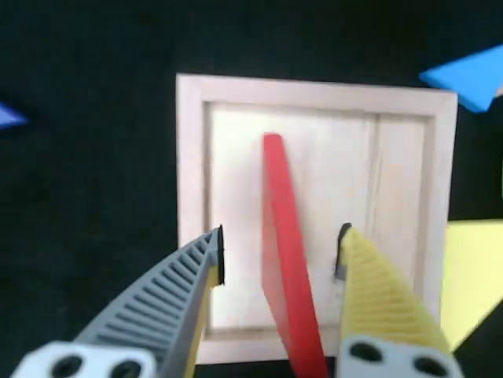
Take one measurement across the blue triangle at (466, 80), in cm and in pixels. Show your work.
True size ≈ 2.6 cm
Edge pixels: (460, 59), (477, 111)
Apparent size = √((477 − 460)² + (111 − 59)²) = 55 px
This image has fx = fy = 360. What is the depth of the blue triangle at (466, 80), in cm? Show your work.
Distance from the camera = focal length × true size ÷ apparent size = 360 × 2.6 ÷ 55 = 17.0 cm
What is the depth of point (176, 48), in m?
0.149
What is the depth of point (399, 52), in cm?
16.0
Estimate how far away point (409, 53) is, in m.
0.161
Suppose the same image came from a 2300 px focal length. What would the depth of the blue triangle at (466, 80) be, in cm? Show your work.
Distance from the camera = focal length × true size ÷ apparent size = 2300 × 2.6 ÷ 55 = 108.7 cm
